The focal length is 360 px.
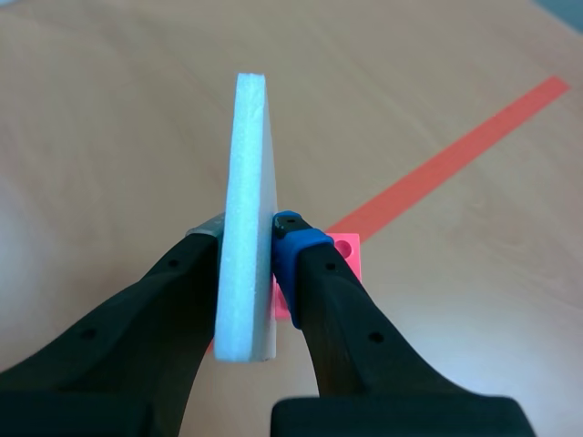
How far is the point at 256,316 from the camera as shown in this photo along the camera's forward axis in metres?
0.08

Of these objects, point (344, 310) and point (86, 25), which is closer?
point (344, 310)

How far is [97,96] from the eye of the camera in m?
0.25

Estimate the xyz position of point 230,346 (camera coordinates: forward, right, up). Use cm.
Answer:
(7.2, -1.4, -2.6)

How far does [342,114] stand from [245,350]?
237mm

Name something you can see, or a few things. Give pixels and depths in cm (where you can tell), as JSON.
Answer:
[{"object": "pink block", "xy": [348, 255]}, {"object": "white leaf card", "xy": [243, 173], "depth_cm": 8.5}]

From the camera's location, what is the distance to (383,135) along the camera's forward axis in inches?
10.77

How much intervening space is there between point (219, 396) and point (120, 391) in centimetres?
12.7

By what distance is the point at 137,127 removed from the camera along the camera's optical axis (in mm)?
245

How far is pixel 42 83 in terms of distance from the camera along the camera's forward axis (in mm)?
252

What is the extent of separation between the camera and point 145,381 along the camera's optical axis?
7.0 cm

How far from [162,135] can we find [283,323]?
151mm

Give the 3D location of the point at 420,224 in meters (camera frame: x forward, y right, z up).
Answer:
(0.239, 0.083, -0.005)

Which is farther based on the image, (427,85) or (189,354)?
(427,85)

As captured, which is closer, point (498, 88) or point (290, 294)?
point (290, 294)

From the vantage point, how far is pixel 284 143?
0.26 metres

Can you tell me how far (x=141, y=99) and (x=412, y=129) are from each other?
20.6 cm

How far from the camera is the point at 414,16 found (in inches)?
14.14
